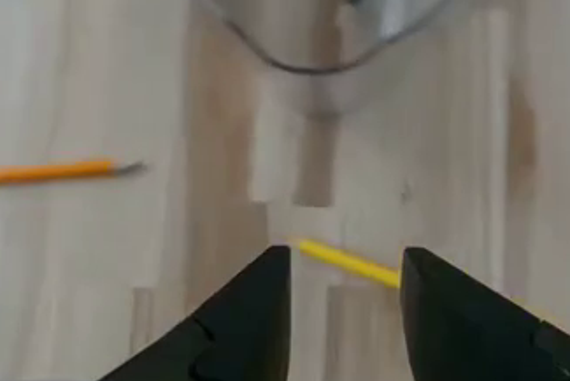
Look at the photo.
Q: Check whether the yellow-orange pencil near (x=379, y=269) sits less than 400 mm away from the jaw tips. (yes/no)
A: yes
